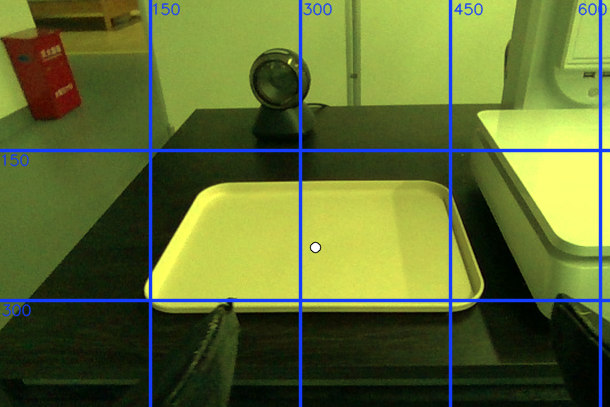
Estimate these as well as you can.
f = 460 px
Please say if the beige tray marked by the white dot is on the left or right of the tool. Left
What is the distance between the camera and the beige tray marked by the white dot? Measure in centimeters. Roughly 48.3 centimetres
